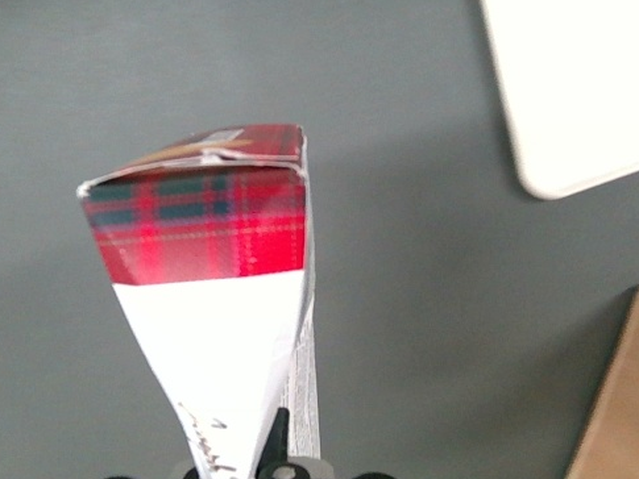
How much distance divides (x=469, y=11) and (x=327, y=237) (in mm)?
217

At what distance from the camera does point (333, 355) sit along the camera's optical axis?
0.498 meters

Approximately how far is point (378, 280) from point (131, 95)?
0.269 metres

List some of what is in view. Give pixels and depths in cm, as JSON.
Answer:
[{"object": "tray", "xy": [605, 51], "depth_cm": 44.1}]

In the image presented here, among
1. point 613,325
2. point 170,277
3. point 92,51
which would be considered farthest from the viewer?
point 613,325

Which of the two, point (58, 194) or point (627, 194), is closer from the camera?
point (58, 194)

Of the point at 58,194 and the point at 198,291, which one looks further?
the point at 58,194

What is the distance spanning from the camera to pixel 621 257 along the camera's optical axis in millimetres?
493

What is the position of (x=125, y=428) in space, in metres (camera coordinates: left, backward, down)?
(0.198, -0.503, 0.194)

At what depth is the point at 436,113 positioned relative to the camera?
44.2cm

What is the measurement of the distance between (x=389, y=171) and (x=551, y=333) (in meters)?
0.234

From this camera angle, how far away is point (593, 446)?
52.8 cm

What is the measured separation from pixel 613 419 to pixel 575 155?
261mm

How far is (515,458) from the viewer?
553 mm

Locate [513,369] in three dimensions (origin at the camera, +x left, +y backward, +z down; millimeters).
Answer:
(-195, -519, 132)

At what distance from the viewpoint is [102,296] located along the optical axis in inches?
18.18

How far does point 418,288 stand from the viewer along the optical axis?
485 mm

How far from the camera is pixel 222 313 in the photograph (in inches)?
3.71
